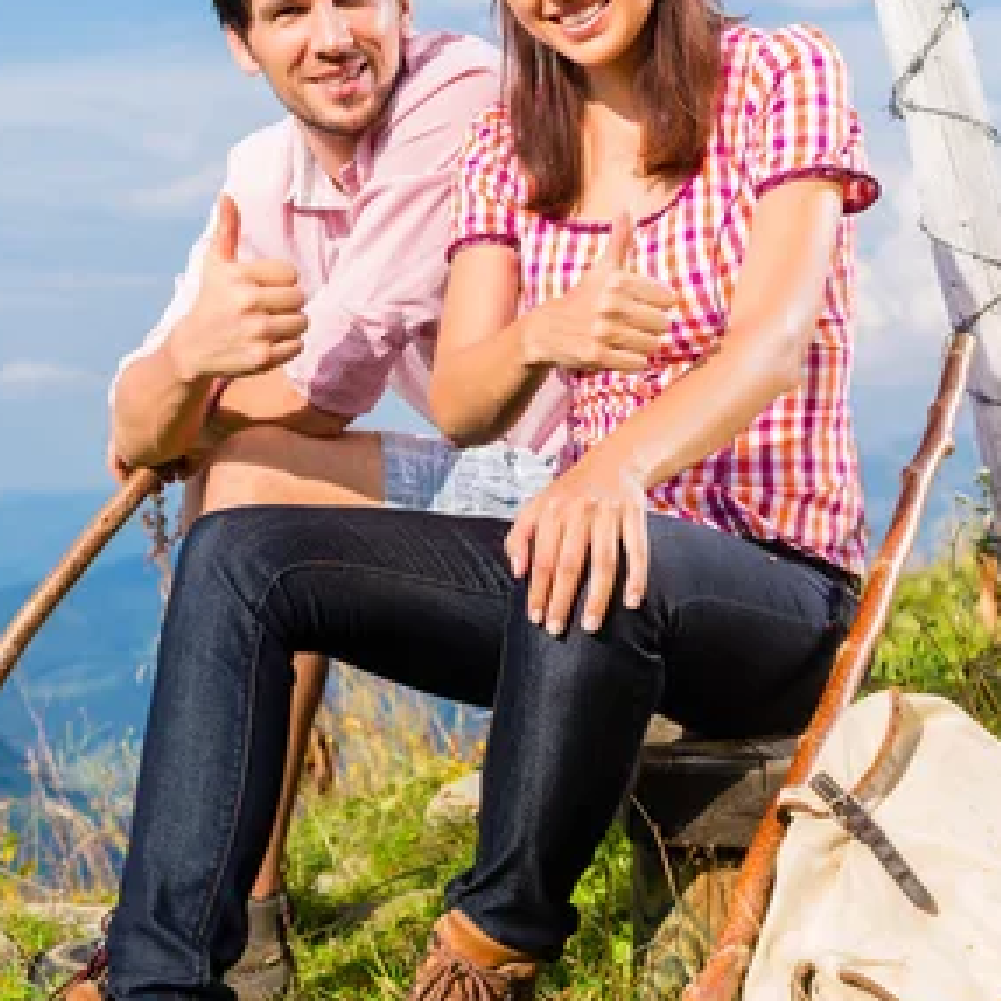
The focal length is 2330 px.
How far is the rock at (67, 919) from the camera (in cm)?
617.2
